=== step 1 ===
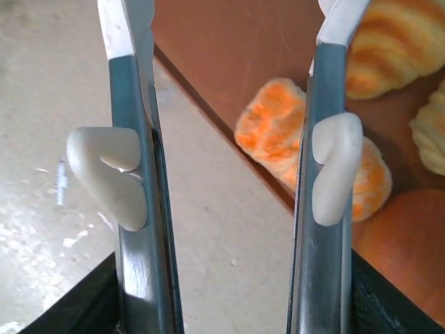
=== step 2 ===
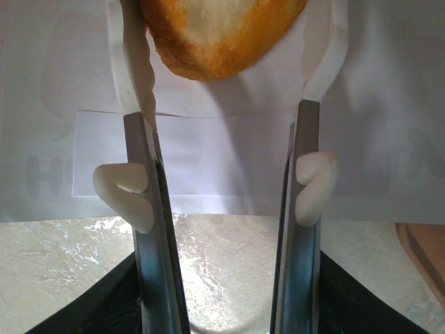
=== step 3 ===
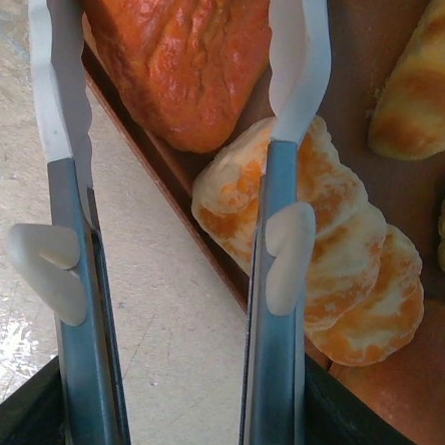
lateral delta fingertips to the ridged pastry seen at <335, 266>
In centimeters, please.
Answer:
right by 5.8
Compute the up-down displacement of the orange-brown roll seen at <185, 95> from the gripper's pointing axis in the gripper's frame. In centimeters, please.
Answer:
up by 5.2
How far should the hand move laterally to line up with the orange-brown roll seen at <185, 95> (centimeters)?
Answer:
right by 0.1
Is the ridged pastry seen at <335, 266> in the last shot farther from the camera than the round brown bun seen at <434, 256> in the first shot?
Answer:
no
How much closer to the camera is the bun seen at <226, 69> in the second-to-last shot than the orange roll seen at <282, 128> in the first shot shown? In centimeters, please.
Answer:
13.6
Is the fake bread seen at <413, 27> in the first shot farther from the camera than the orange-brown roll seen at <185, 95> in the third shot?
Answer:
yes
